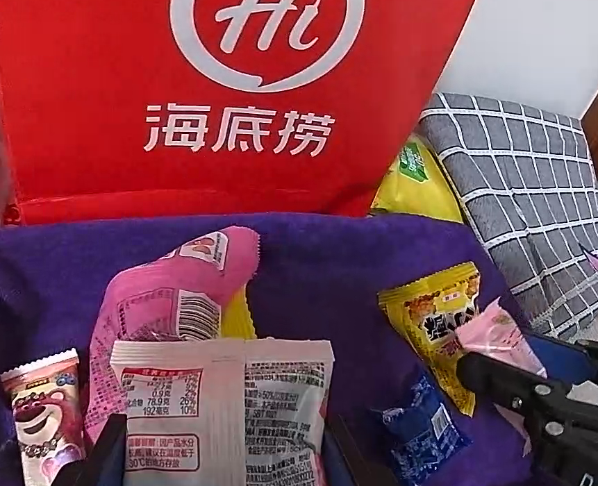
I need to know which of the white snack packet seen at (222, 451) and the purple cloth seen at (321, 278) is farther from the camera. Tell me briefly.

Probably the purple cloth.

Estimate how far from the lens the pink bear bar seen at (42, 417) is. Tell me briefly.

Maybe 135 mm.

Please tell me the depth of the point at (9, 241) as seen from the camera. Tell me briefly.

Somewhere near 178 mm.

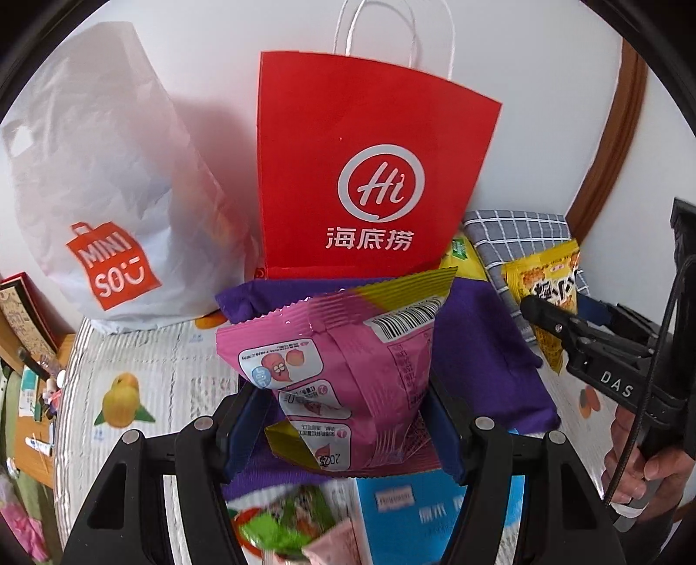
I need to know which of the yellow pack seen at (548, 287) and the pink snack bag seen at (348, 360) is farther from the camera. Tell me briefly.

Probably the yellow pack.

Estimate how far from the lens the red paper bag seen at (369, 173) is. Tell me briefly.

Maybe 219 mm.

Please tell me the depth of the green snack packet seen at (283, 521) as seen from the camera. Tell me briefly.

Somewhere near 131 mm.

